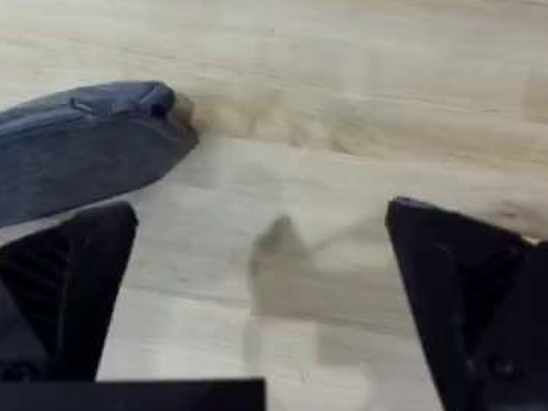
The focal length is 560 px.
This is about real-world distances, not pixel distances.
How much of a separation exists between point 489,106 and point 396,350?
20.8 cm

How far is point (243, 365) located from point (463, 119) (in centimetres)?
26.4

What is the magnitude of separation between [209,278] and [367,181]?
0.492 ft

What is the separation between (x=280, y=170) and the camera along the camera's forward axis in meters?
0.459

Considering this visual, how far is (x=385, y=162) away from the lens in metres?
0.454

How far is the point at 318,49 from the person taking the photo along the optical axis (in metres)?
0.465

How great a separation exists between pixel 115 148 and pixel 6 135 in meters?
0.075

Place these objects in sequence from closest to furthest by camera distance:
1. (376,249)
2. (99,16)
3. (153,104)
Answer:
1. (153,104)
2. (376,249)
3. (99,16)

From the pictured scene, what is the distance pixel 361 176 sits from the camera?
0.454 m

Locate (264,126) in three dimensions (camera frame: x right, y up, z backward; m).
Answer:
(-0.008, 0.066, -0.463)

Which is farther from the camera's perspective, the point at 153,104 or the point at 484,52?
the point at 484,52

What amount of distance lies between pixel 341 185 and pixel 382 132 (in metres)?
0.055

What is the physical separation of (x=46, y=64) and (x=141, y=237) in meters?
0.177

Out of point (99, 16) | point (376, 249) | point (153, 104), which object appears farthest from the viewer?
point (99, 16)

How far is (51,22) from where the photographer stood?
0.485m

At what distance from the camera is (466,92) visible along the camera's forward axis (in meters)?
0.453

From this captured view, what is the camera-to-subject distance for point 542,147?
44.6cm

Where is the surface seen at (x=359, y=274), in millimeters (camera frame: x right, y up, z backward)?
(67, -54, -448)

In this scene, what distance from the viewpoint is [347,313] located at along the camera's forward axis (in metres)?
0.447

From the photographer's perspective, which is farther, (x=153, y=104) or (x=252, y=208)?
(x=252, y=208)

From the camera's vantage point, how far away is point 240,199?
1.509ft

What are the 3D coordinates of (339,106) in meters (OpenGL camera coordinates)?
(0.054, 0.082, -0.460)

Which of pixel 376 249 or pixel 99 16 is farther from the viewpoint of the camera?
pixel 99 16
